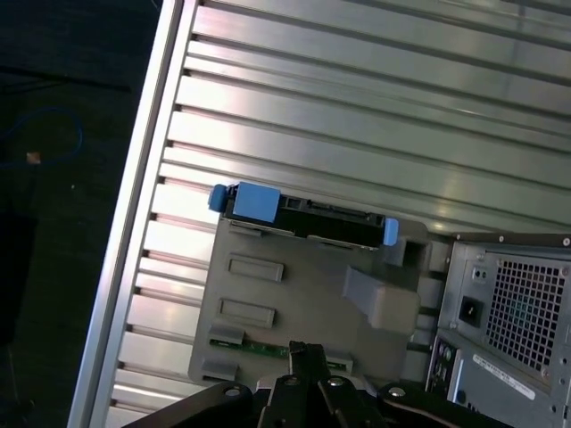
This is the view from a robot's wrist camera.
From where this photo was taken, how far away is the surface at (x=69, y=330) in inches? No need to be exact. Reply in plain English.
That's 47 inches.
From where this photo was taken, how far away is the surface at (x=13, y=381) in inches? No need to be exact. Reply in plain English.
That's 46 inches.
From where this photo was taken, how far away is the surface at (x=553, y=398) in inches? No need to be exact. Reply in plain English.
That's 8 inches.
